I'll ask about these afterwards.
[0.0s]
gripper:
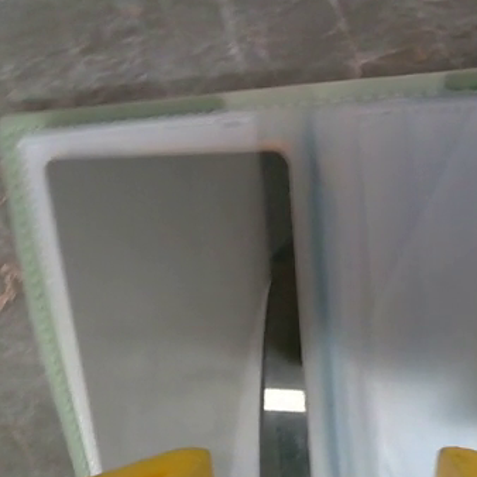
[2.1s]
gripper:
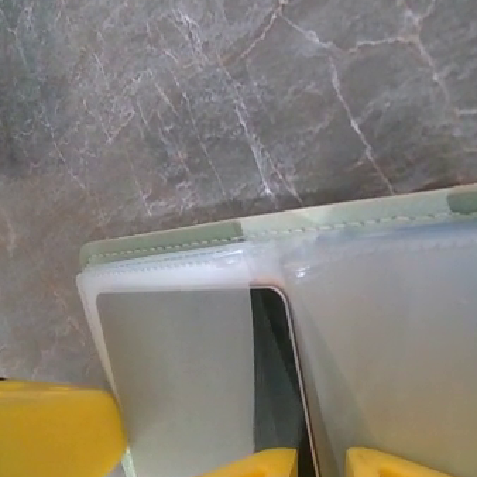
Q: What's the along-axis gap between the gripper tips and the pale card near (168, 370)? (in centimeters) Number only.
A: 2.8
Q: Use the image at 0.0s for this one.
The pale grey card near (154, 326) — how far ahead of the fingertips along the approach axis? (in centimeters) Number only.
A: 3.7
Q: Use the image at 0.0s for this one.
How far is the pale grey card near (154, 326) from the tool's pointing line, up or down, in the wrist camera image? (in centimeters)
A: up 0.6
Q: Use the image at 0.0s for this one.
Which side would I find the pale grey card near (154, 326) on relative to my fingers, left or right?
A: left
